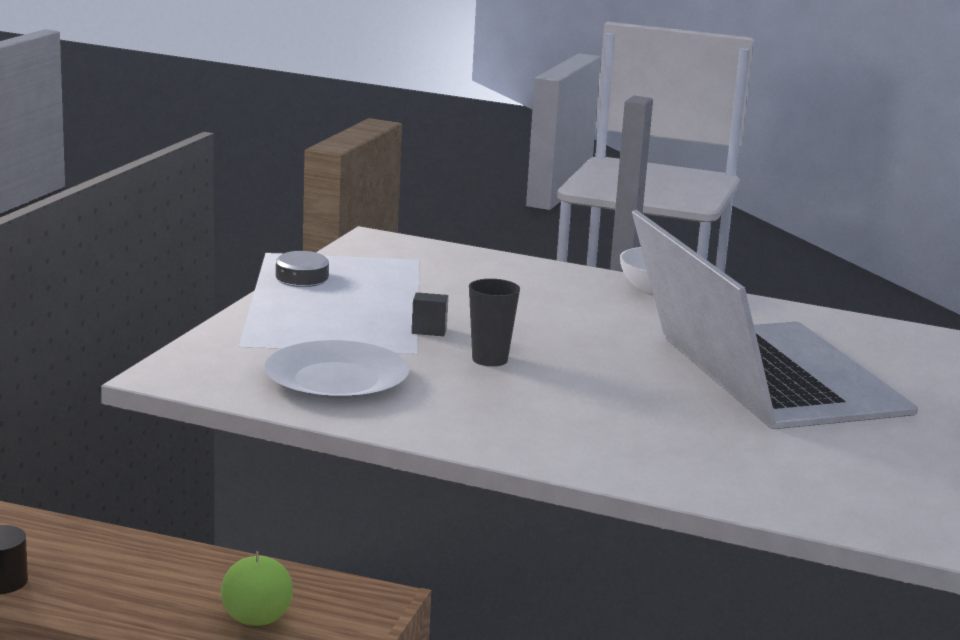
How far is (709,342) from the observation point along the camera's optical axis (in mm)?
2339

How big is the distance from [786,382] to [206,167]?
3.943 ft

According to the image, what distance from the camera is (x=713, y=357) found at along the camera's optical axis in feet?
7.706

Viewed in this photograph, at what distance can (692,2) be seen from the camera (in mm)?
6146

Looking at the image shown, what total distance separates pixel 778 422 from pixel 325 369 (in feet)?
2.059

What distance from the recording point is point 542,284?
2.734 m

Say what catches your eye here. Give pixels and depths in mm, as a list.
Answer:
- laptop [731, 351]: 2265 mm
- cup [492, 319]: 2357 mm

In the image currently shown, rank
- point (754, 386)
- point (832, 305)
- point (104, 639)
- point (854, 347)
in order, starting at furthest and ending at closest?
point (832, 305) > point (854, 347) > point (754, 386) > point (104, 639)

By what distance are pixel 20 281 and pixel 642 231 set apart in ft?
3.110

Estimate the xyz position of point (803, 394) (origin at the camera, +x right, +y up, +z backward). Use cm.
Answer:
(45.0, -10.4, -232.4)

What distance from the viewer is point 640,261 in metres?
2.781

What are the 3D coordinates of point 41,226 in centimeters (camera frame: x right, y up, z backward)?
(-67.6, 14.4, -257.7)

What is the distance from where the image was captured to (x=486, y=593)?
3.377 m

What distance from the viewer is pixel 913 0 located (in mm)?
5120

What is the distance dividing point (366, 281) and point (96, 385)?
504 millimetres

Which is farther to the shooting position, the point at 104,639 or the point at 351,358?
the point at 351,358

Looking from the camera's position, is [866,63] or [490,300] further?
[866,63]

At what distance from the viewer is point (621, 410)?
227.0 cm
